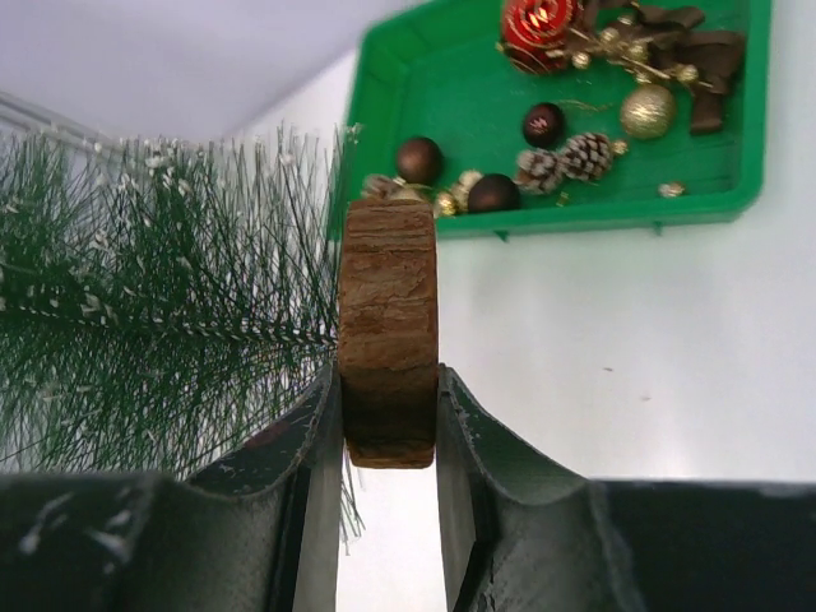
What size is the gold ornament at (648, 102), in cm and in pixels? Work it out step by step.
True span: about 3.8 cm
Opposite edges: (648, 84), (648, 138)
Span in pixels = 138 - 84 = 54 px
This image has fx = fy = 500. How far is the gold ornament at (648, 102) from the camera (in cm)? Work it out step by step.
Depth = focal length * true span / span in pixels = 500 * 3.8 / 54 = 35.2 cm
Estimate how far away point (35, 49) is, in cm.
63.7
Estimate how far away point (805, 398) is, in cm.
29.6
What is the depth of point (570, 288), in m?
0.40
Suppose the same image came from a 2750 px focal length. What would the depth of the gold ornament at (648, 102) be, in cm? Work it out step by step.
Depth = focal length * true span / span in pixels = 2750 * 3.8 / 54 = 193.5 cm
